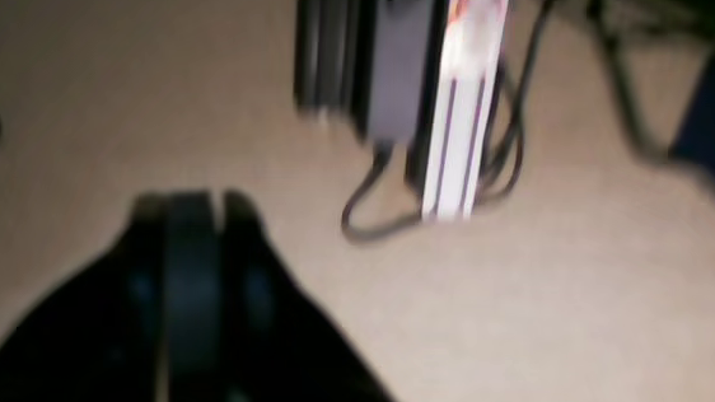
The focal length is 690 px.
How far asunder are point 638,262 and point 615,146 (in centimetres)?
17.8

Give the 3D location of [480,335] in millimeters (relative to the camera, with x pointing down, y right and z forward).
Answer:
(202, 175, 1075)

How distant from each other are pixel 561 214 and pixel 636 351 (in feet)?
0.89

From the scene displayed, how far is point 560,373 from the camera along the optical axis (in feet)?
3.66

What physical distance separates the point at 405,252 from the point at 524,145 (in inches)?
7.91

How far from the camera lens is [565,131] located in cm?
93.7

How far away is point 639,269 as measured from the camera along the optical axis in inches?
40.80

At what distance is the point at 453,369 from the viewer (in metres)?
1.10

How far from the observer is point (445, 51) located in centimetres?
82.6

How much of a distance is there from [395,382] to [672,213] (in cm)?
43.7

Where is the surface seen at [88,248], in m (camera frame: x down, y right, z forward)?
(0.066, -0.393, 0.965)

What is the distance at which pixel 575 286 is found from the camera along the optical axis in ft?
3.43

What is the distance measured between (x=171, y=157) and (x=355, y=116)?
0.25 meters

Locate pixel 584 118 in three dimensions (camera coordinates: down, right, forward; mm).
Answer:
(-91, 258, 930)

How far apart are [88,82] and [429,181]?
1.449 feet

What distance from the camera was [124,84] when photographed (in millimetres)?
861

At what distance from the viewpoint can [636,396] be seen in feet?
3.75

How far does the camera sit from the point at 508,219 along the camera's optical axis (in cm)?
98.8
